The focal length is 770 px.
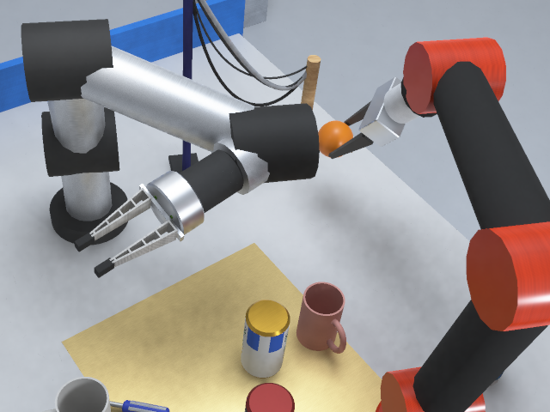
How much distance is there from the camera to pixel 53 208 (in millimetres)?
1347

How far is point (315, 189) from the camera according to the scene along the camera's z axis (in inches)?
58.63

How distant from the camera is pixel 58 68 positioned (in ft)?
3.277

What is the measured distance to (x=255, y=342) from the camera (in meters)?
1.123

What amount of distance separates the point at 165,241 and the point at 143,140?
0.605 metres

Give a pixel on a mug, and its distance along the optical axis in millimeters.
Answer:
[320, 325], 1184 millimeters

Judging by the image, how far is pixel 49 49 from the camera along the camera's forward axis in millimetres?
993

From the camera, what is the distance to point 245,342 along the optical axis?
3.766 feet

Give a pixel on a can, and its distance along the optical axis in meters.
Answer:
(265,338), 1.108 meters

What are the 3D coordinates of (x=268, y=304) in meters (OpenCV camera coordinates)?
(-0.010, 0.146, 1.138)

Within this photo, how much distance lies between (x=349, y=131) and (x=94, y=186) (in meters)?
0.449

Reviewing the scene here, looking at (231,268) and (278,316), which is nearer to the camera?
(278,316)

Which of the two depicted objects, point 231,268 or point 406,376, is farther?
point 231,268

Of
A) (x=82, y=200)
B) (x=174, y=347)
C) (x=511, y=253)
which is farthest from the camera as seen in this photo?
(x=82, y=200)

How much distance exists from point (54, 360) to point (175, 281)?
24.1cm

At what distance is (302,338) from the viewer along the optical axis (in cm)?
123.0

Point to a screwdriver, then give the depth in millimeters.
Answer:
(138, 407), 1115 millimeters

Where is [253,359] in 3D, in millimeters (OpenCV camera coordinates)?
(-33, 231, 1155)

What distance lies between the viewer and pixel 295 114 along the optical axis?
103.9 centimetres

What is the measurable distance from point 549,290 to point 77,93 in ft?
2.140
